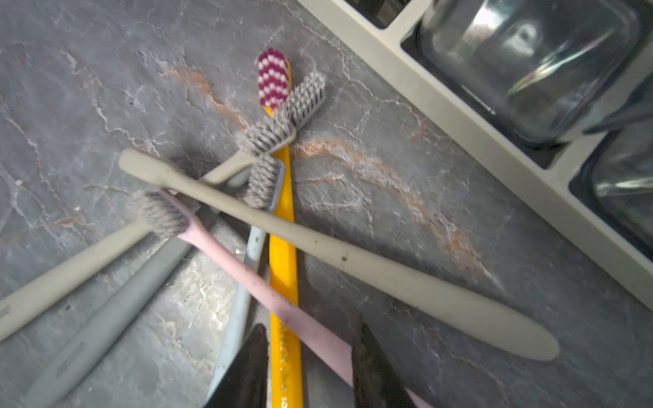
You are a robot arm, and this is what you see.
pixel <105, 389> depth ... 0.118 m
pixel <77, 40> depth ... 0.123 m
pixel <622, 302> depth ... 0.119 m
